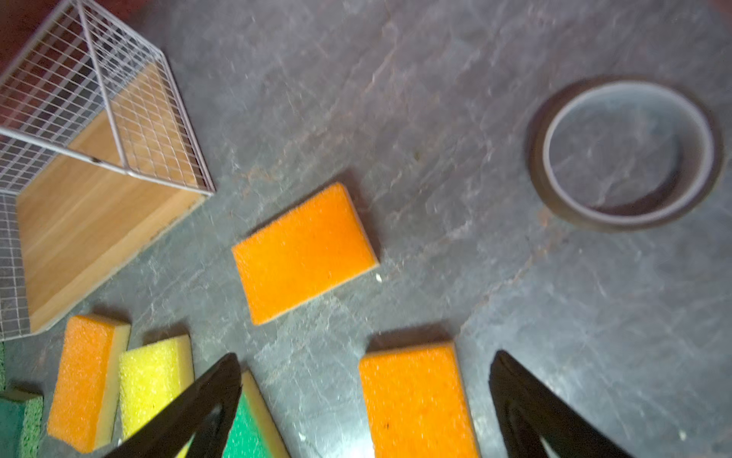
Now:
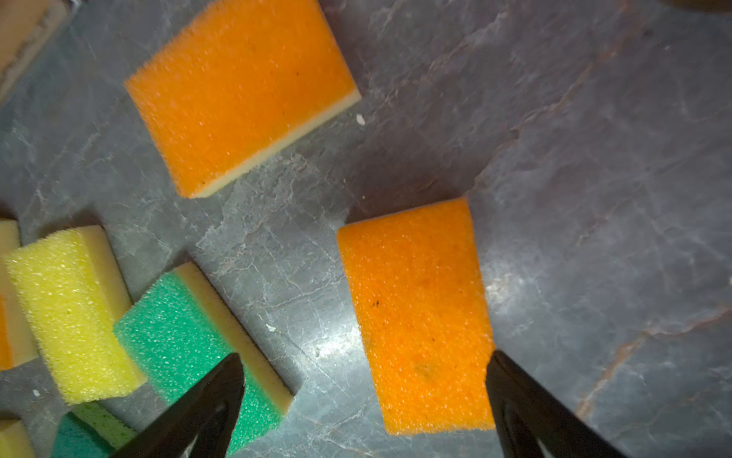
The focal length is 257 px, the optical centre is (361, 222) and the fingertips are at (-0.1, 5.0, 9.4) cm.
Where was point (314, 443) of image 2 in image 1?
out of view
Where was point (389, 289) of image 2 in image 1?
[397, 414]
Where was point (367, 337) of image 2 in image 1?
[379, 455]
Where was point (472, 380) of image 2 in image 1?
out of view
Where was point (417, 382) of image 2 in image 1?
out of view
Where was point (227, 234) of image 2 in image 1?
[277, 351]
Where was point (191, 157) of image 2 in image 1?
[265, 298]
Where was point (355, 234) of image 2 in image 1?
[372, 365]
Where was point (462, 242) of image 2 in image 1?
[450, 381]
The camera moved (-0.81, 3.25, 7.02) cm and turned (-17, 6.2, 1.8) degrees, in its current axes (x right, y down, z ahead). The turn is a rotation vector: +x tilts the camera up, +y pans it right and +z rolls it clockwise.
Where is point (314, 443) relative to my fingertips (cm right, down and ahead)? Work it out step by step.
In image 1: out of view, so can't triangulate
Depth ≈ 18.4 cm
Right of the camera ≈ -3.4 cm
Down from the camera ≈ 14.8 cm
Offset = (right, down, depth) - fingertips = (-3.4, 14.8, 18.4) - (-0.1, 5.0, 9.4) = (-3.3, 9.8, 9.0) cm
Between the fingers? no
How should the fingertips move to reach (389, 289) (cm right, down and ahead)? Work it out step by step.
In image 1: (397, 414)
Lens distortion: small, but non-square pixels can throw off triangulation
Depth ≈ 13.4 cm
Right of the camera ≈ 1.5 cm
Down from the camera ≈ 3.3 cm
Offset = (right, down, depth) - fingertips = (1.5, 3.3, 13.4) - (-0.1, 5.0, 9.4) = (1.6, -1.7, 4.0) cm
Between the fingers? no
